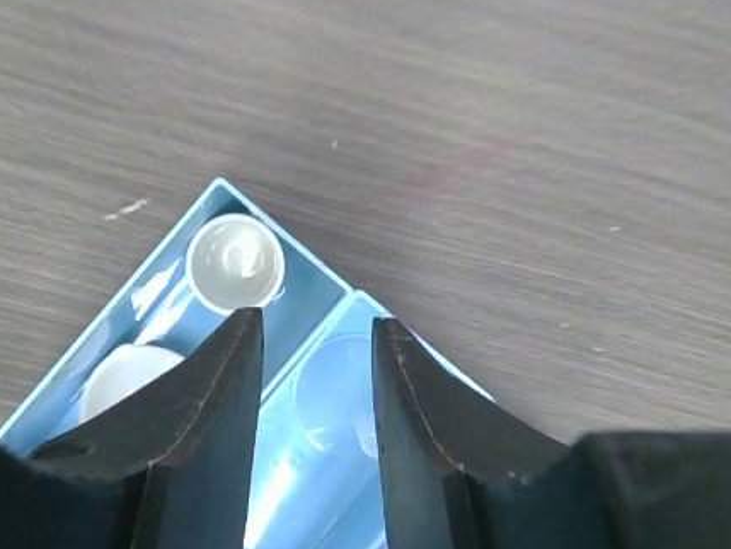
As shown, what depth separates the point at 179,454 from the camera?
73 millimetres

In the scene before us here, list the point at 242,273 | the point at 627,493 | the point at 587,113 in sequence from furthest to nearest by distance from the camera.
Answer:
the point at 587,113
the point at 242,273
the point at 627,493

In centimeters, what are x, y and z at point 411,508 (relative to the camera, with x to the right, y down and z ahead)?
(0.6, 2.9, 8.4)

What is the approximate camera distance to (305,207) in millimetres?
345

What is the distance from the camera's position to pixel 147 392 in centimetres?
9.5

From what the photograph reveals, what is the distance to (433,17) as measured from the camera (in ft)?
1.150

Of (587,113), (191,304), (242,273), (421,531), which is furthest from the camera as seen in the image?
(587,113)

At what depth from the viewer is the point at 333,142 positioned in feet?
1.136

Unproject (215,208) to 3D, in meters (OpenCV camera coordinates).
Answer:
(-0.066, -0.029, 0.290)

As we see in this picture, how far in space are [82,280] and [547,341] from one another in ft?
0.800

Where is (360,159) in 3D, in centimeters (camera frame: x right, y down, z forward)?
(-0.3, -6.0, 34.7)

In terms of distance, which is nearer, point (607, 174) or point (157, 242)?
point (157, 242)

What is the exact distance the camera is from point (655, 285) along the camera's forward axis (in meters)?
0.362

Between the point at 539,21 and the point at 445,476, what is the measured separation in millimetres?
342

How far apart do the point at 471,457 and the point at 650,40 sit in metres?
0.354

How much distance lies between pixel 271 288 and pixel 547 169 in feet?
0.532

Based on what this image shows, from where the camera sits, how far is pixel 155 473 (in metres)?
0.063

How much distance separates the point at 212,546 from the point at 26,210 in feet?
0.969

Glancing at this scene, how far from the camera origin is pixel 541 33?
0.356m

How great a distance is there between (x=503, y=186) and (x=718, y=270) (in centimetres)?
12.4

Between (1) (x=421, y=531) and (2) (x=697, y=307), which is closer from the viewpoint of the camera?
(1) (x=421, y=531)

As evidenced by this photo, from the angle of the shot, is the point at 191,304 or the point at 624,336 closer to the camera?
the point at 191,304

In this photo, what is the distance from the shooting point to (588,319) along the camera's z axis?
0.359m
